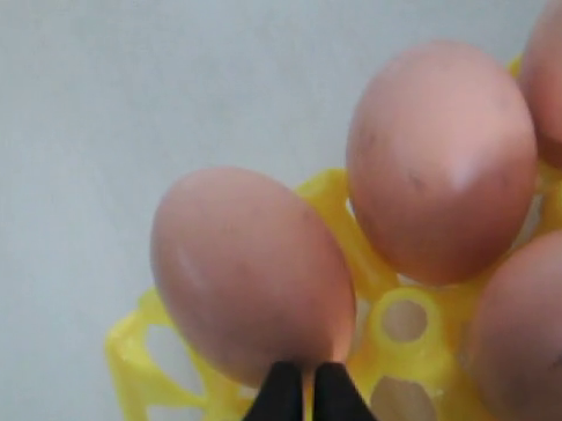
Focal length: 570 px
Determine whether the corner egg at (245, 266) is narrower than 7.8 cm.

Yes

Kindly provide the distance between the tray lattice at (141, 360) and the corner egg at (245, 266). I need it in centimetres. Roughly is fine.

6 cm

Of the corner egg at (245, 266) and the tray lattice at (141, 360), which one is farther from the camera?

The tray lattice

